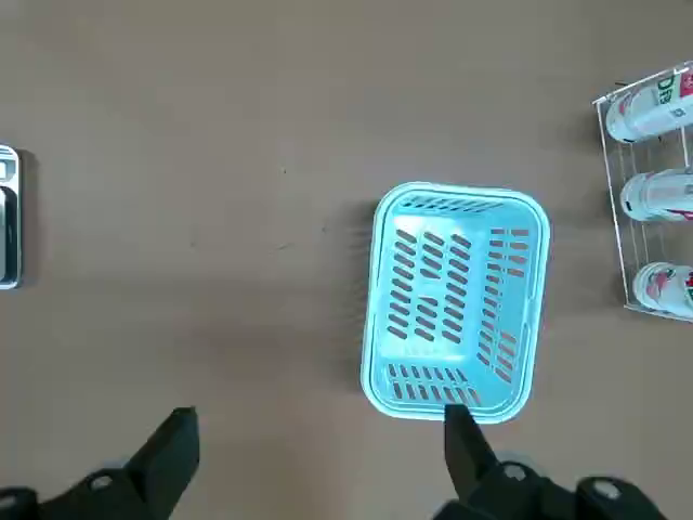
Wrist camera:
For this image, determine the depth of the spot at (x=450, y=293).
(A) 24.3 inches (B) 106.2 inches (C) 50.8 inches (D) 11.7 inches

A

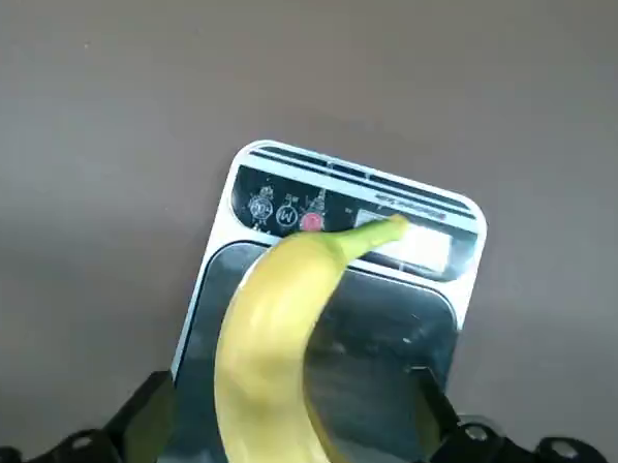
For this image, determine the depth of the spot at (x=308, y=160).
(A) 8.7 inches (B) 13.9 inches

A

